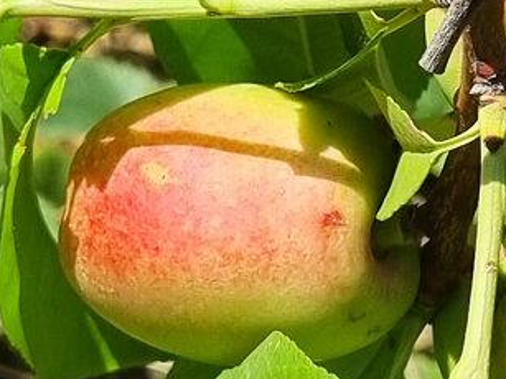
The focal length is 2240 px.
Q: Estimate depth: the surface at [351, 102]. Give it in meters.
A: 0.353 meters
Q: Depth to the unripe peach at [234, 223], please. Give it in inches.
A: 12.7 inches
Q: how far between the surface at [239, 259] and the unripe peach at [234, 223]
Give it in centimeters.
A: 0.5 centimeters
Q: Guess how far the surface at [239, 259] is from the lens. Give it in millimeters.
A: 322 millimeters
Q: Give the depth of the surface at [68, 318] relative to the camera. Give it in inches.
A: 14.4 inches
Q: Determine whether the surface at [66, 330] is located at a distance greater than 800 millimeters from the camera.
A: No
